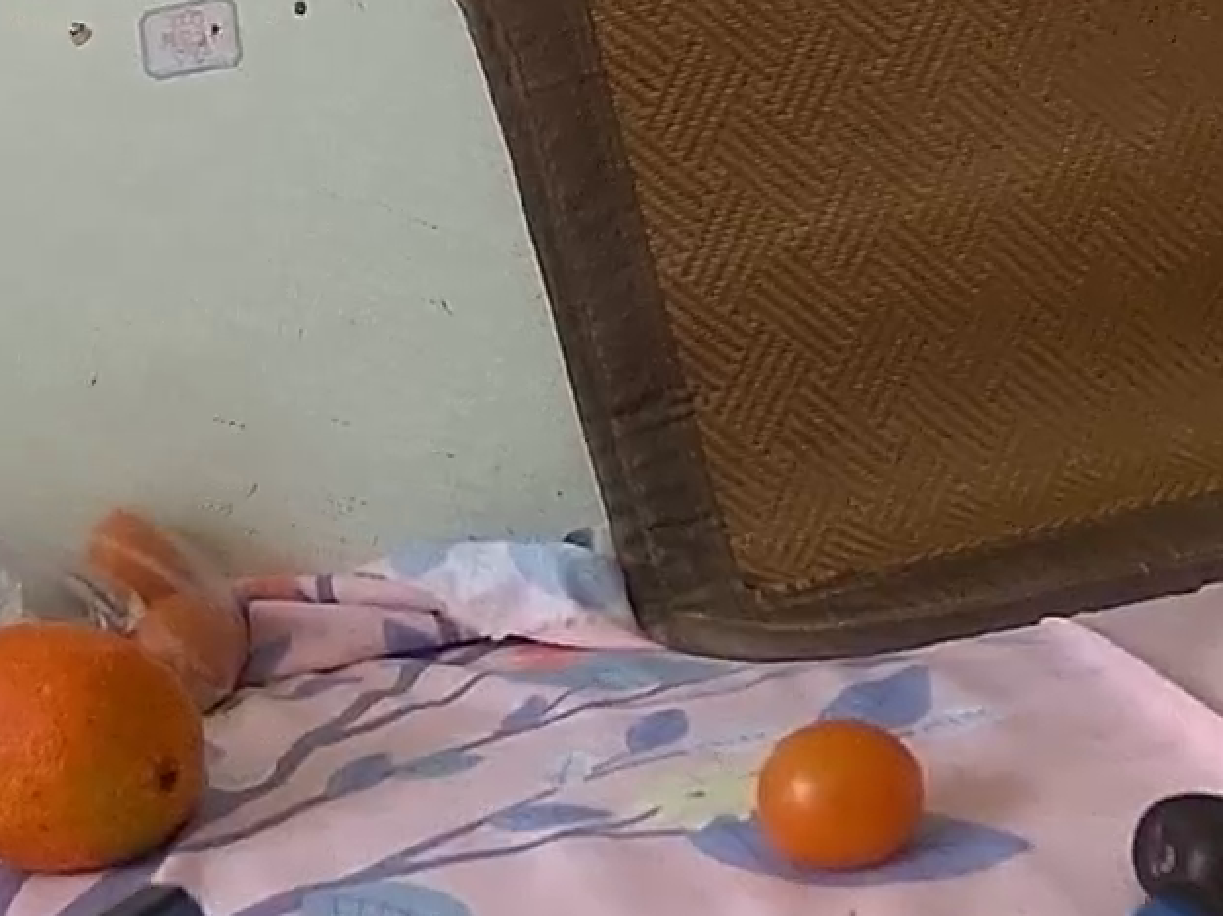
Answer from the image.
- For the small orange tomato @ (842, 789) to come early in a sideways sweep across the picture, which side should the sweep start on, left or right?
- right
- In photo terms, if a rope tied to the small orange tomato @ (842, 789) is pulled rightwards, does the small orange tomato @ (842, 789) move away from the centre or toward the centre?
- away from the centre
